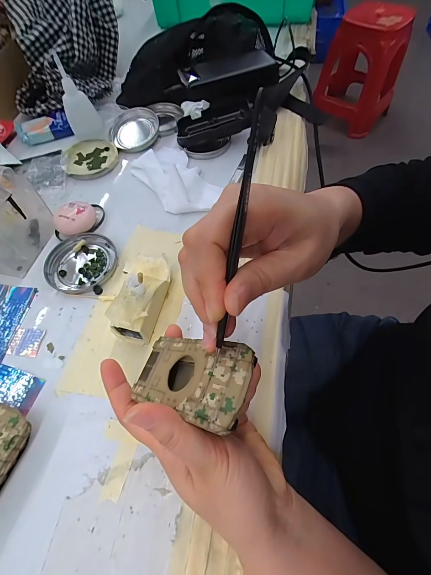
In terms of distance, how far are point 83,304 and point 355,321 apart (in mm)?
391

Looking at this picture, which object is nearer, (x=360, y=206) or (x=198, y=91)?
(x=360, y=206)

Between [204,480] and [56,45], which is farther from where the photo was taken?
[56,45]

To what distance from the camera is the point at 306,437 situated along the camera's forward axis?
1.221 feet

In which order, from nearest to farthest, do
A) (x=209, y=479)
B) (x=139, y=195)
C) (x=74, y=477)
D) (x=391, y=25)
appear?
(x=209, y=479), (x=74, y=477), (x=139, y=195), (x=391, y=25)

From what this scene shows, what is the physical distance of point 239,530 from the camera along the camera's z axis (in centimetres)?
16.2

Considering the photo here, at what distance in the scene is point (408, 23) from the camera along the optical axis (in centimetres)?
133.2

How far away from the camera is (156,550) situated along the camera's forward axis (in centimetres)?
20.0

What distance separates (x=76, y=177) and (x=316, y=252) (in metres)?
0.372

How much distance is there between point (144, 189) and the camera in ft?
1.244

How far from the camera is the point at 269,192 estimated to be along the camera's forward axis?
145 millimetres

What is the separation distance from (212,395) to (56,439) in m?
0.169

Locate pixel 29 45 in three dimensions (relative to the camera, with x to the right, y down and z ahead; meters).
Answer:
(-0.276, -0.361, 0.421)

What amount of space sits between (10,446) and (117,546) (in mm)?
109

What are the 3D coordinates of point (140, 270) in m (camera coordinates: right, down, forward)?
(-0.074, -0.017, 0.279)

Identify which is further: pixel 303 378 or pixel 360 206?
pixel 303 378

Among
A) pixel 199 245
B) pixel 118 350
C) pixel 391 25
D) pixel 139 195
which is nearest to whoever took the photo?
pixel 199 245

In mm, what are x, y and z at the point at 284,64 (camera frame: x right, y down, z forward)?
(123, -397, 506)

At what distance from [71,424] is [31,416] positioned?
3.9 centimetres

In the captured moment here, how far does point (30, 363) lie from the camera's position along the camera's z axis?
0.888 feet

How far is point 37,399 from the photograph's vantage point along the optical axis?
0.830 ft

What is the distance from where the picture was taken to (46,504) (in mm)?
216

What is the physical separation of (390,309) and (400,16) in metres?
1.414
